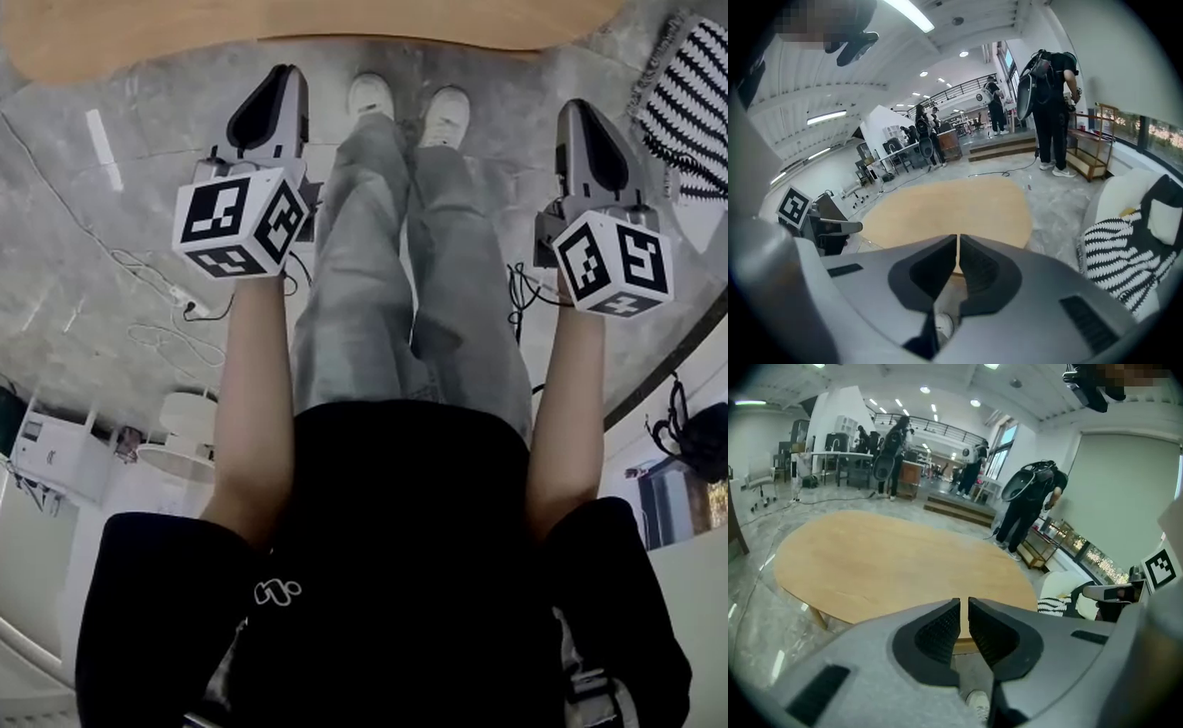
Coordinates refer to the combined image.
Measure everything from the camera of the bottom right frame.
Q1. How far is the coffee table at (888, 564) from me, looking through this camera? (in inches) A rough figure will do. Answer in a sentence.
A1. The distance between the lens and the coffee table at (888, 564) is 12in.

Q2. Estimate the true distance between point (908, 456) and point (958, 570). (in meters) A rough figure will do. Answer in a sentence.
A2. Going straight from point (908, 456) to point (958, 570) covers 3.56m.

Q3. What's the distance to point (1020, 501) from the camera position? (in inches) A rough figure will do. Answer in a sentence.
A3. Point (1020, 501) sits 47in from the camera.

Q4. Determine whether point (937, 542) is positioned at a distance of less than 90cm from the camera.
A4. yes

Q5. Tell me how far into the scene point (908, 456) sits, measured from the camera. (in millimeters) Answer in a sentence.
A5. Point (908, 456) appears at a camera distance of 2572mm.

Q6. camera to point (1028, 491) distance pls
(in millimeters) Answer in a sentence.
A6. Seen from the camera, point (1028, 491) lies at a depth of 1063mm.

